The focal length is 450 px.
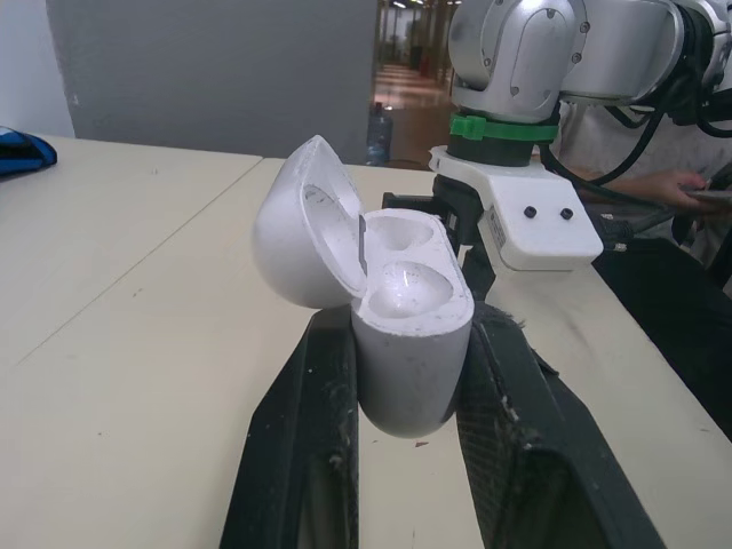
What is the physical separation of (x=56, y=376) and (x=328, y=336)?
0.815ft

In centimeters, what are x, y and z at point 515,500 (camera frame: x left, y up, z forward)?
(-2.1, -3.1, 6.3)

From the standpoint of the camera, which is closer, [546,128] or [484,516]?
[484,516]

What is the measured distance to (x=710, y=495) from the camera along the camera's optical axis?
0.214 m

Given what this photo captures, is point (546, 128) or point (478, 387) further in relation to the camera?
point (546, 128)

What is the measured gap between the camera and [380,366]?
0.242ft

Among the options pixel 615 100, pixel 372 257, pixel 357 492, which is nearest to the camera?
pixel 357 492

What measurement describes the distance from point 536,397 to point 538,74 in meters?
0.215

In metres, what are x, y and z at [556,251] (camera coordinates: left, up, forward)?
(-0.084, 0.011, 0.199)

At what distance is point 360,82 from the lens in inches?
30.09

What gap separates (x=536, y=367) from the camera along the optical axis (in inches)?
2.66

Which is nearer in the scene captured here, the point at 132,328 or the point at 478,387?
the point at 478,387

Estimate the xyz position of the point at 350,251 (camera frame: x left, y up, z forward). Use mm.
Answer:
(3, 5, 85)

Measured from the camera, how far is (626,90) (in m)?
0.251

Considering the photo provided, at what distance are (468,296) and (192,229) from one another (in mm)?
406

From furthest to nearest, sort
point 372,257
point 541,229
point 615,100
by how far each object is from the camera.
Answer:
point 615,100, point 541,229, point 372,257

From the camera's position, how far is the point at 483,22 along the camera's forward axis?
22.3cm

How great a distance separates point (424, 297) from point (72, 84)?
0.933 m

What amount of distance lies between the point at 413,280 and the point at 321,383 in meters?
0.027

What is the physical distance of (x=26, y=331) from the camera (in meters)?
0.284

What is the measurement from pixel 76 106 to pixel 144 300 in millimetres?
668

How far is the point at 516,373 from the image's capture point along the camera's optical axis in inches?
2.60

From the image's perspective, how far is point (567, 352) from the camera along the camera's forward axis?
0.304 meters
